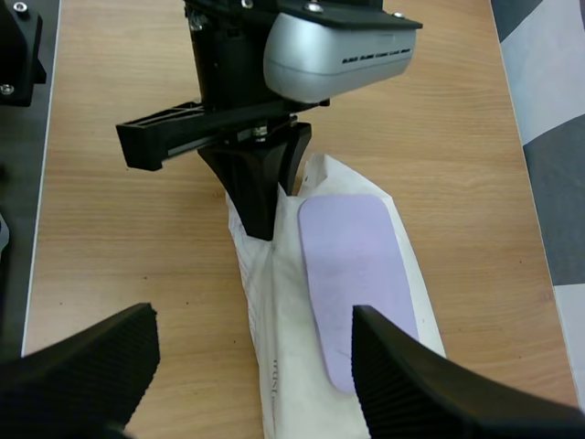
how far away is the point at 291,419 from the camera in this shot
The depth is 19.1 cm.
which is nearer, the point at 260,47 or the point at 476,358
The closer one is the point at 260,47.
Check if the point at 316,46 is closer to camera than the point at 509,143. (Y/N)
Y
Find the depth of the point at 192,294.
Somewhere near 25.2 cm.
Tell me the distance from the viewpoint to the point at 479,258.
Approximately 33.5 cm.
